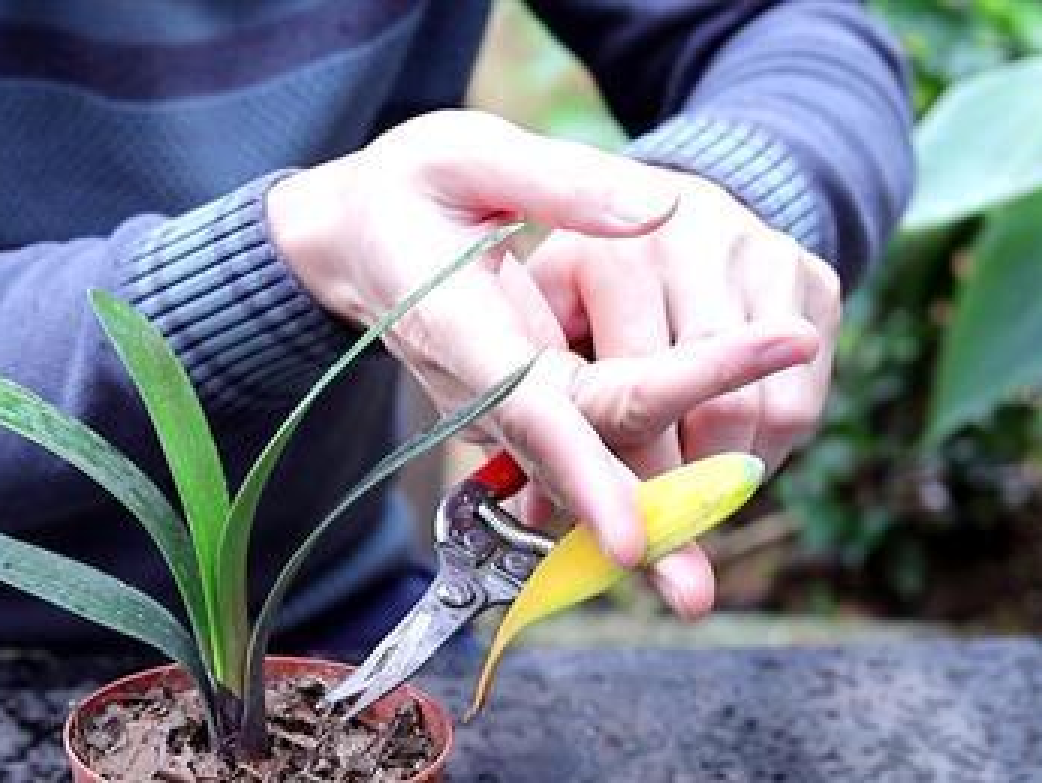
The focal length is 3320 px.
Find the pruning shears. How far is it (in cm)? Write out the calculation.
Pixel: (459, 579)
Edges: (353, 715), (525, 474)
Span in pixels = √((525 − 353)² + (715 − 474)²) = 296 px
True span ≈ 9.5 cm
Depth = focal length × true span / span in pixels = 3320 × 9.5 / 296 = 106.6 cm
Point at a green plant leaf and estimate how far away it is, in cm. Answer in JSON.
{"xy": [10, 417], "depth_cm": 102.2}
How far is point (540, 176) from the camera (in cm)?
108.2
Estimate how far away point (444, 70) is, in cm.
159.5
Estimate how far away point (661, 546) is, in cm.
101.5
